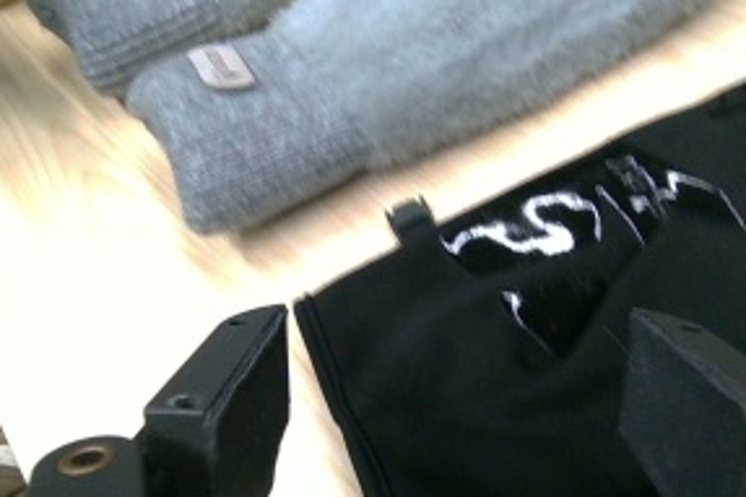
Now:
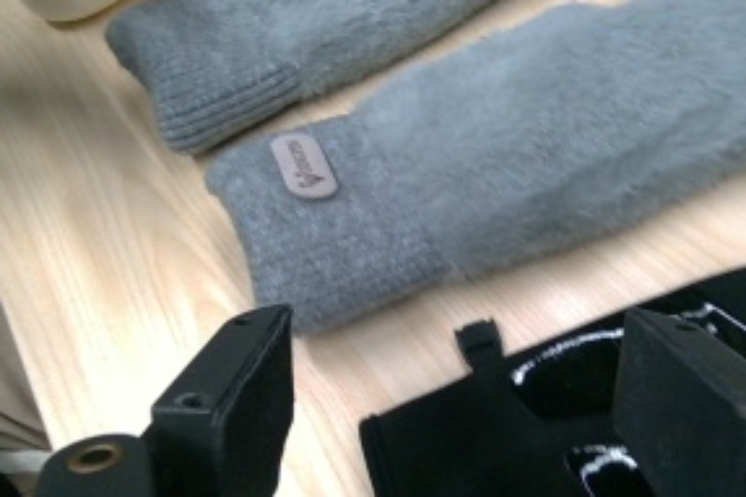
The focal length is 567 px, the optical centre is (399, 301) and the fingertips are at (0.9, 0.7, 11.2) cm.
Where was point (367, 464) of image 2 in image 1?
[302, 336]
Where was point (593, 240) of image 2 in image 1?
[514, 118]
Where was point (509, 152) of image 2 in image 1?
[419, 28]
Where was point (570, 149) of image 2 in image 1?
[478, 21]
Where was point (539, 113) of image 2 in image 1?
out of view
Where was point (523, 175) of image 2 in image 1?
[435, 46]
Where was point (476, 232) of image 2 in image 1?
[395, 105]
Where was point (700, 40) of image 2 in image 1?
out of view
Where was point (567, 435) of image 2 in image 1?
[503, 284]
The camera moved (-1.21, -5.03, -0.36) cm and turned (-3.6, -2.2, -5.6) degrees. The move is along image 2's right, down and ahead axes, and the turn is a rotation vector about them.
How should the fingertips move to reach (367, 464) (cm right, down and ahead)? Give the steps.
Match in image 1: (302, 336)
Lens distortion: small
Without the rotation = (302, 336) rotated by (3.6, 2.2, 5.6) degrees = (323, 292)
Disparity in y = 292 - 464 = -172 px
Pixels from centre = 292 - 301 = -9 px
Depth = (focal length × move down - pixels from centre × move ahead) / disparity = (567 × (-5.03) - (-9) × (-0.36)) / (-172) = (-2852.01 - 3.24) / (-172) = -2855.25 / (-172) = 16.6 cm
Right of the camera = (x - centre x) × depth / focal length = (367 - 399) × 16.6 / 567 = -0.9 cm
Down from the camera = (y - centre y) × depth / focal length = (464 - 301) × 16.6 / 567 = 4.8 cm
From the fingertips = (right, down, depth) - fingertips = (-0.9, 4.8, 16.6) - (0.9, 0.7, 11.2) = (-1.8, 4.1, 5.4) cm
Would the fingertips close on that exact spot? no
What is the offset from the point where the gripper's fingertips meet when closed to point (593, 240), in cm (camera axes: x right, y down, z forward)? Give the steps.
Match in image 1: (514, 118)
Lens distortion: small
Without the rotation = (514, 118) rotated by (3.6, 2.2, 5.6) degrees = (559, 90)
Disparity in y = 90 - 240 = -150 px
Pixels from centre = 90 - 301 = -211 px
Depth = (focal length × move down - pixels from centre × move ahead) / disparity = (567 × (-5.03) - (-211) × (-0.36)) / (-150) = (-2852.01 - 75.96) / (-150) = -2927.97 / (-150) = 19.5 cm
Right of the camera = (x - centre x) × depth / focal length = (593 - 399) × 19.5 / 567 = 6.7 cm
Down from the camera = (y - centre y) × depth / focal length = (240 - 301) × 19.5 / 567 = -2.1 cm
From the fingertips = (right, down, depth) - fingertips = (6.7, -2.1, 19.5) - (0.9, 0.7, 11.2) = (5.8, -2.8, 8.3) cm
Would the fingertips close on that exact spot? no
